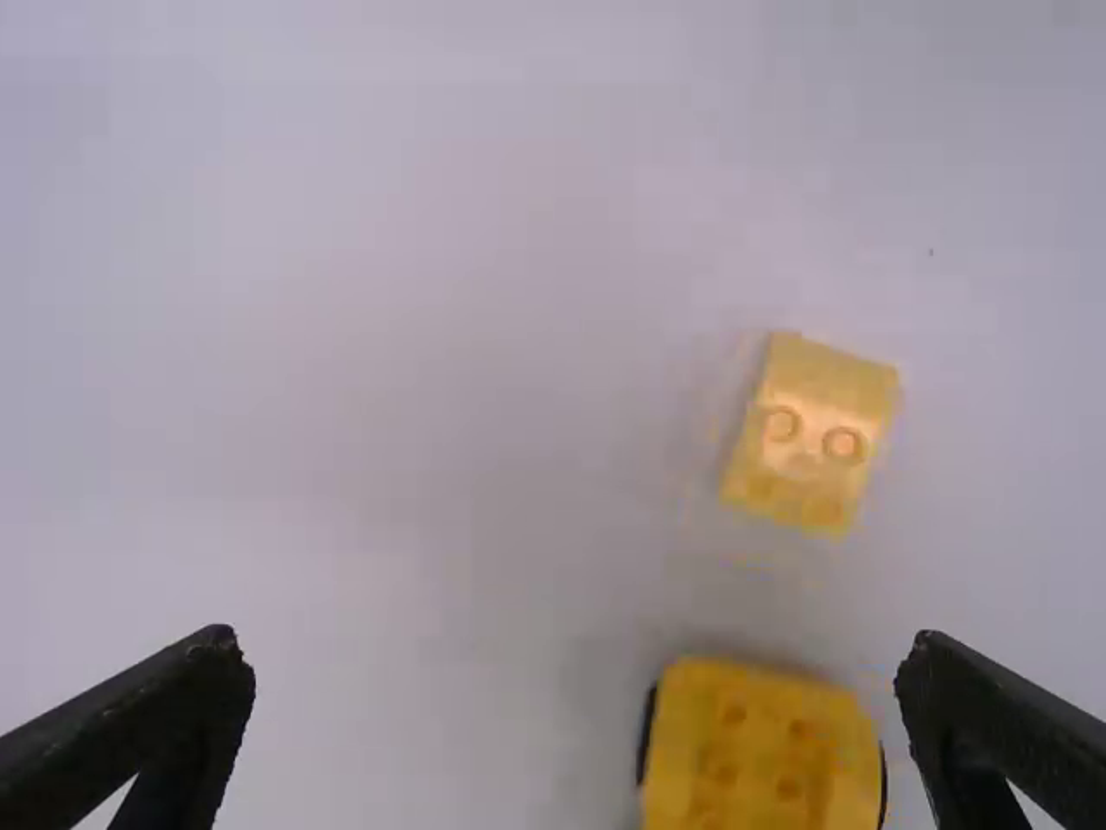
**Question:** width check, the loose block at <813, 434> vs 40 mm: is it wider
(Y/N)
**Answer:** N

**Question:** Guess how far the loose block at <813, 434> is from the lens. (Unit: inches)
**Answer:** 6 in

